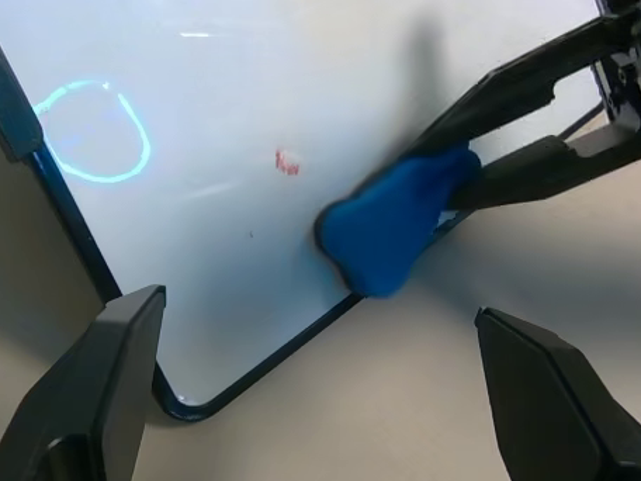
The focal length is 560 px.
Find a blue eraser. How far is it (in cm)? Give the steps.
Position in the image: (374, 234)
Opposite edges: (343, 277), (424, 156)
Size in pixels = √((424 − 343)² + (277 − 156)²) = 146 px
Actual size ≈ 5.8 cm
Distance from the camera = focal length × actual size / size in pixels = 560 × 5.8 / 146 = 22.2 cm
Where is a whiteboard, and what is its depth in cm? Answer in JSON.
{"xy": [217, 90], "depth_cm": 17.7}
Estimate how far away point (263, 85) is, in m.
0.187
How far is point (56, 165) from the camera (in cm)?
14.8
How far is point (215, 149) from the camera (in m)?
0.180
